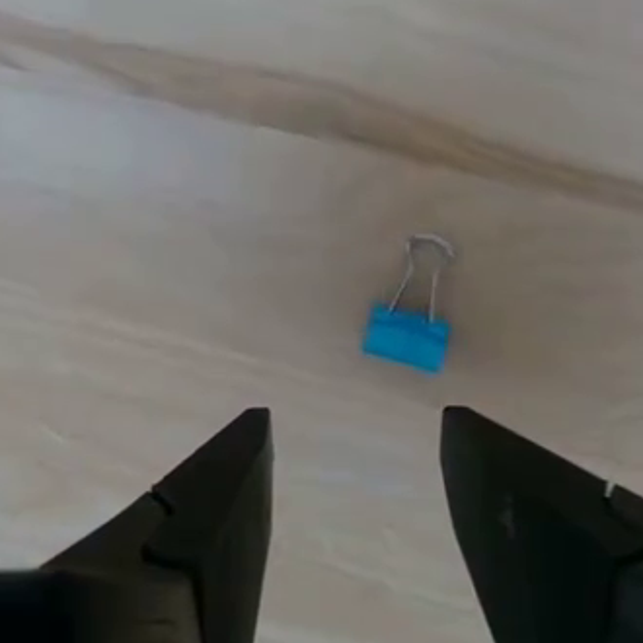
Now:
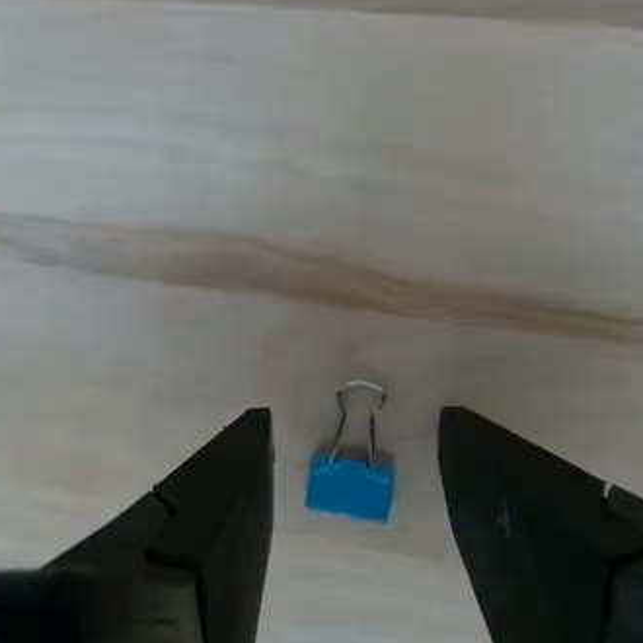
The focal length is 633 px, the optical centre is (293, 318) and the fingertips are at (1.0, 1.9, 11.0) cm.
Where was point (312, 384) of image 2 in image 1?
[383, 236]
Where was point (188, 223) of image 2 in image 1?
[280, 64]
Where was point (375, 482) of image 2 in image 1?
[431, 334]
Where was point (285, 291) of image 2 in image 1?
[369, 142]
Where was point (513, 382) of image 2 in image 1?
[575, 252]
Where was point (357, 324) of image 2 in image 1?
[433, 181]
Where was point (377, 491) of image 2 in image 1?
[432, 344]
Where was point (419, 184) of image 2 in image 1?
[513, 45]
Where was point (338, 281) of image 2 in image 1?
[421, 137]
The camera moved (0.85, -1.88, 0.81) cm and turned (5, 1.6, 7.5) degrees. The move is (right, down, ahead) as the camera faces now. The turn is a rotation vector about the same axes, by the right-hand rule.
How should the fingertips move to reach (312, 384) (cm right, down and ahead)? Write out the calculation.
Match in image 1: (383, 236)
Lens distortion: small
Corrected for the turn = (383, 236) rotated by (-5, -1.6, -7.5) degrees = (357, 282)
Disparity in y = 282 - 384 = -102 px
Pixels from centre = 282 - 318 = -36 px
Depth = (focal length × move down - pixels from centre × move ahead) / disparity = (633 × (-1.88) - (-36) × 0.81) / (-102) = (-1190.04 - (-29.16)) / (-102) = -1160.88 / (-102) = 11.4 cm
Right of the camera = (x - centre x) × depth / focal length = (312 - 293) × 11.4 / 633 = 0.3 cm
Down from the camera = (y - centre y) × depth / focal length = (384 - 318) × 11.4 / 633 = 1.2 cm
From the fingertips = (right, down, depth) - fingertips = (0.3, 1.2, 11.4) - (1.0, 1.9, 11.0) = (-0.7, -0.7, 0.4) cm
Is that point where the fingertips would close? maybe
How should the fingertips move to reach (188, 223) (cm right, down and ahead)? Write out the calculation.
Match in image 1: (280, 64)
Lens distortion: small
Corrected for the turn = (280, 64) rotated by (-5, -1.6, -7.5) degrees = (234, 130)
Disparity in y = 130 - 223 = -93 px
Pixels from centre = 130 - 318 = -188 px
Depth = (focal length × move down - pixels from centre × move ahead) / disparity = (633 × (-1.88) - (-188) × 0.81) / (-93) = (-1190.04 - (-152.28)) / (-93) = -1037.76 / (-93) = 11.2 cm
Right of the camera = (x - centre x) × depth / focal length = (188 - 293) × 11.2 / 633 = -1.9 cm
Down from the camera = (y - centre y) × depth / focal length = (223 - 318) × 11.2 / 633 = -1.7 cm
From the fingertips = (right, down, depth) - fingertips = (-1.9, -1.7, 11.2) - (1.0, 1.9, 11.0) = (-2.9, -3.6, 0.2) cm
Is that point where the fingertips would close? no
